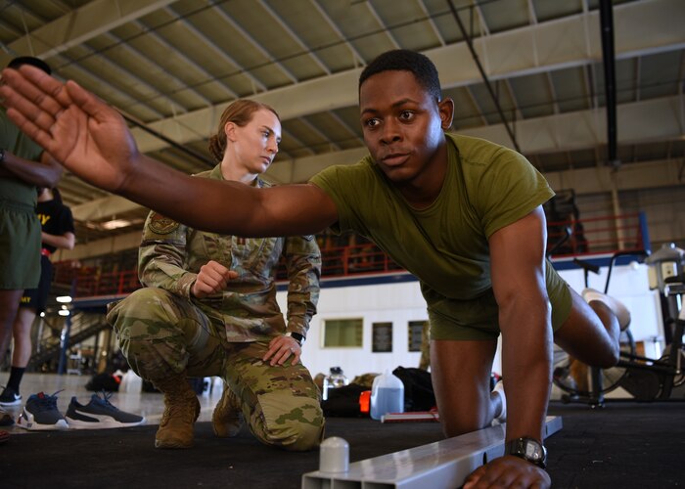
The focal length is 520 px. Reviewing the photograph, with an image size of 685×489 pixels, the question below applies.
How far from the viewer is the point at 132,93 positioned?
29.7ft

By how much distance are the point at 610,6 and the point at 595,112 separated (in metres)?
4.11

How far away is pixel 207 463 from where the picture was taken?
1247 mm

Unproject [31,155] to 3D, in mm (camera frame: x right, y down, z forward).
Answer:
(-1243, -358, 2064)

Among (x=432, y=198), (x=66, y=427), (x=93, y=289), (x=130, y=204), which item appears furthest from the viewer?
(x=93, y=289)

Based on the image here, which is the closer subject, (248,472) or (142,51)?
(248,472)

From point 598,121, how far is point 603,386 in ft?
20.0

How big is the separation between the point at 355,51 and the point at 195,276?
22.3ft

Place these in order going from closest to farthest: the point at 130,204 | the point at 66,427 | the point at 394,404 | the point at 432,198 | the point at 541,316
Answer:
the point at 541,316 < the point at 432,198 < the point at 66,427 < the point at 394,404 < the point at 130,204

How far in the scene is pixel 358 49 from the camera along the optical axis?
7578 mm

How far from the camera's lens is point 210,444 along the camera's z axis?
5.41ft

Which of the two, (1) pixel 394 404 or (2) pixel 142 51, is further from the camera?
(2) pixel 142 51

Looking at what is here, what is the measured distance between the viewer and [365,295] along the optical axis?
30.6ft

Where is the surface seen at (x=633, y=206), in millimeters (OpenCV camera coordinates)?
(6847, -886, 12133)

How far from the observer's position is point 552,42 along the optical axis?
22.3ft

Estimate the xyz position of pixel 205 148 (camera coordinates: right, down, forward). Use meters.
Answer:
(-2.93, -2.07, 11.05)

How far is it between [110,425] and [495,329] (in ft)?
5.24

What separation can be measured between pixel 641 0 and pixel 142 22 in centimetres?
647

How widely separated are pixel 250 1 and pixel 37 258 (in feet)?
18.4

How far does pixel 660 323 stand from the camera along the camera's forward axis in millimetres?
7086

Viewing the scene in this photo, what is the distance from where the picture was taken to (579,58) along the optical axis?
6676mm

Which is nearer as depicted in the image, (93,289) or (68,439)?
(68,439)

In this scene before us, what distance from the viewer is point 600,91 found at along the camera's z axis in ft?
28.9
